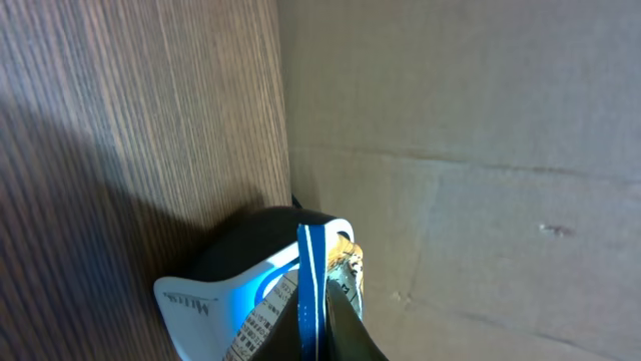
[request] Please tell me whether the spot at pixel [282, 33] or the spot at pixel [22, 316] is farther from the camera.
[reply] the spot at pixel [282, 33]
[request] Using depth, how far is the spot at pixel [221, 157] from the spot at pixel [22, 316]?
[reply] About 14.0 cm apart.
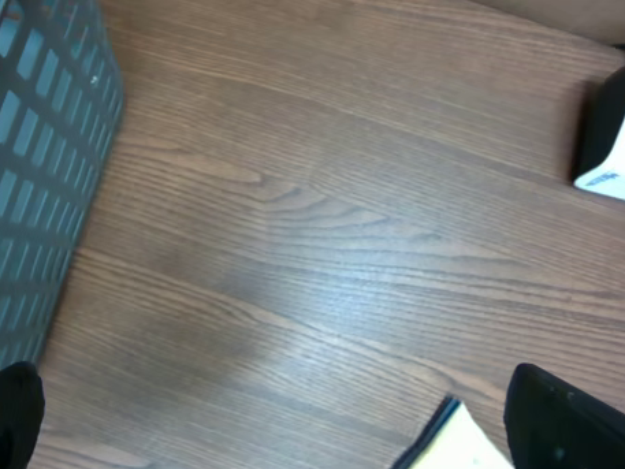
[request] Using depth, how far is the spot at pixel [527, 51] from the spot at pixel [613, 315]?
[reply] About 28.5 cm apart.
